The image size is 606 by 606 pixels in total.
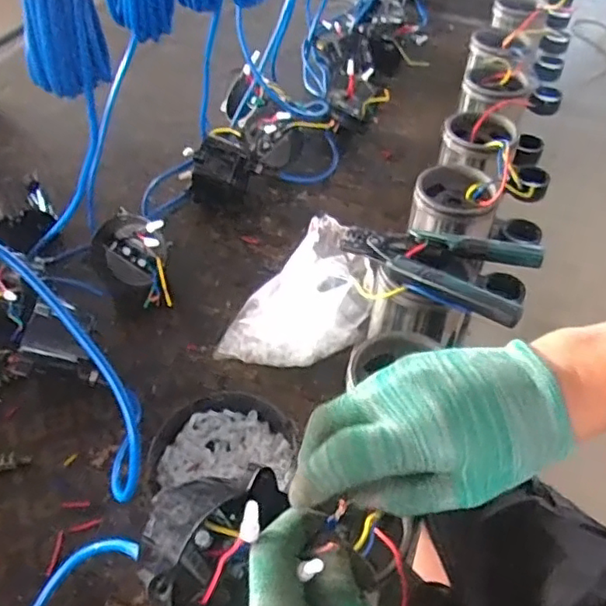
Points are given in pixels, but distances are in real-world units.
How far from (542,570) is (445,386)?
1.040 ft

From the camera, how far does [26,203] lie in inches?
29.67

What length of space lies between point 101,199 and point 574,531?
0.769 metres

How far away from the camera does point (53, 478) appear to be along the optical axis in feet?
1.947

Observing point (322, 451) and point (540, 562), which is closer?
point (322, 451)

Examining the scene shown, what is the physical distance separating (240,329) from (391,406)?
42.1 cm

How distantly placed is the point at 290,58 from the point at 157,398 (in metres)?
0.824

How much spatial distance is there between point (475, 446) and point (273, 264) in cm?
55.3

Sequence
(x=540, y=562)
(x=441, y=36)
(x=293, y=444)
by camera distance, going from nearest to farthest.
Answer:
(x=540, y=562)
(x=293, y=444)
(x=441, y=36)

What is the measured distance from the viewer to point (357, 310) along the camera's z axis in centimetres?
62.6

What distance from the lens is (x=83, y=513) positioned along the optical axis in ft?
1.863

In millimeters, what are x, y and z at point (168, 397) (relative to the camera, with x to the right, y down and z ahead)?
(-154, 108, 673)

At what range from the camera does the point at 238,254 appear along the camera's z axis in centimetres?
82.2

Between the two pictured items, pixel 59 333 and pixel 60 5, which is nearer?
pixel 60 5

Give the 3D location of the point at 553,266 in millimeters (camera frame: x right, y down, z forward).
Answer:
(901, -130, 2107)

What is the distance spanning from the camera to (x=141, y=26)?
0.581 meters

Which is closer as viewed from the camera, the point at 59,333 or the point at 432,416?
the point at 432,416

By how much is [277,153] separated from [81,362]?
1.525 ft

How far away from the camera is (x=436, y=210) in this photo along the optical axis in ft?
2.020

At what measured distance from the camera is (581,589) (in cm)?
48.9

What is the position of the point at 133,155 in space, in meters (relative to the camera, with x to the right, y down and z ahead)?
(-0.280, -0.243, 0.965)

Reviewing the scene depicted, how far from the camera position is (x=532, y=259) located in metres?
0.537

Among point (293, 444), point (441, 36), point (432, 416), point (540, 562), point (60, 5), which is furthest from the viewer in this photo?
point (441, 36)
